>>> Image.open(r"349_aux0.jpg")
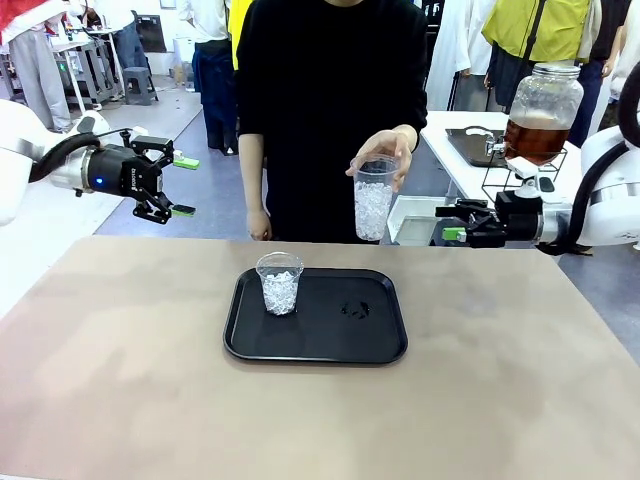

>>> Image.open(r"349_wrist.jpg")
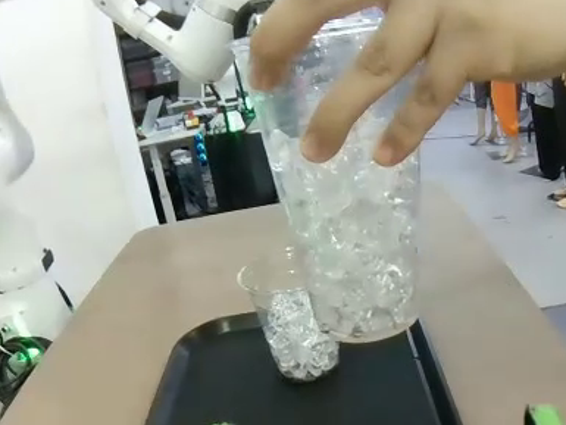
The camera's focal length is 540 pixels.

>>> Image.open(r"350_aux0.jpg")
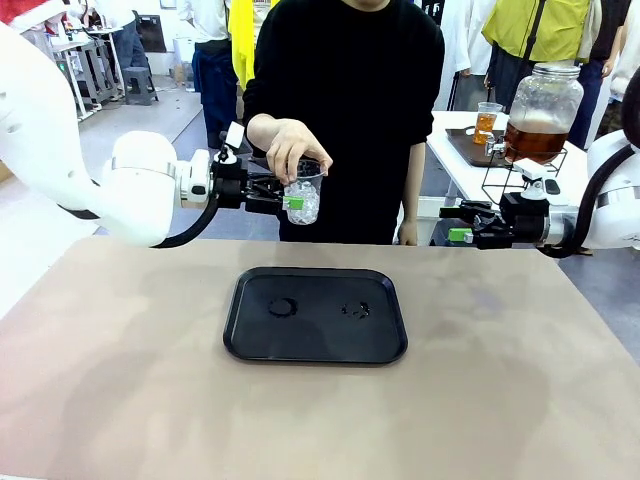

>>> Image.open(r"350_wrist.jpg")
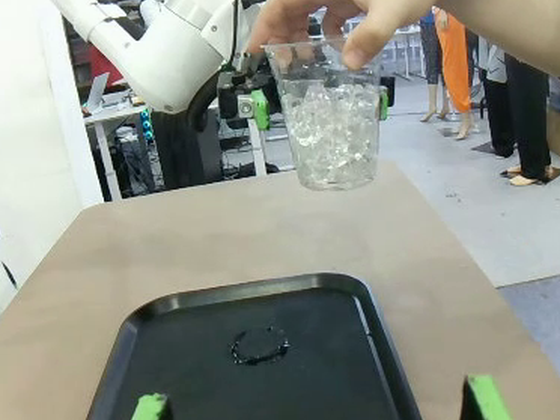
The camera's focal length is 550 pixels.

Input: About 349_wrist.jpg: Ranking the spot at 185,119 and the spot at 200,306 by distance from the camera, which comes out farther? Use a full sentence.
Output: In terms of distance to the camera, between the spot at 185,119 and the spot at 200,306 the larger belongs to the spot at 185,119.
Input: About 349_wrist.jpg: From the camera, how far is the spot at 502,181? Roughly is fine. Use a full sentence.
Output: Looking through the camera, the spot at 502,181 is about 381 cm away.
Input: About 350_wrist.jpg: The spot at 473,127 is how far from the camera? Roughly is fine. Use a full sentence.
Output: The camera depth at the spot at 473,127 is 465 cm.
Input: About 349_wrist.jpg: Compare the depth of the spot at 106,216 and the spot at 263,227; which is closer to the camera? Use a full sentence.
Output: Between the spot at 263,227 and the spot at 106,216, the nearer to the camera turns out to be the spot at 263,227.
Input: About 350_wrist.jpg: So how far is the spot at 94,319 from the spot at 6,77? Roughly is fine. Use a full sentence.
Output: Measured in 3D, the distance from the spot at 94,319 to the spot at 6,77 is 151 cm.
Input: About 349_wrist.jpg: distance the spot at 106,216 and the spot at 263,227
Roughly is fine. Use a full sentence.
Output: As the crow flies, the spot at 106,216 to the spot at 263,227 is 127 cm.
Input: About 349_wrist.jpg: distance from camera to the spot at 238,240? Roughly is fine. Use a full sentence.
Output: Looking through the camera, the spot at 238,240 is about 85 cm away.
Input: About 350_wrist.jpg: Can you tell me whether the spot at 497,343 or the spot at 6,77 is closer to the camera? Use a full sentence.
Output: Of the spot at 497,343 and the spot at 6,77, the shallower in depth is the spot at 497,343.
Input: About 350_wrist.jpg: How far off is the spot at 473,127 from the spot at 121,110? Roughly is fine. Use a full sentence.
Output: The direct distance between the spot at 121,110 and the spot at 473,127 works out to 309 cm.
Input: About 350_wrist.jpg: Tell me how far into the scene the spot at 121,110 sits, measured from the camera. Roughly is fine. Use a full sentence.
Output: The camera depth at the spot at 121,110 is 304 cm.
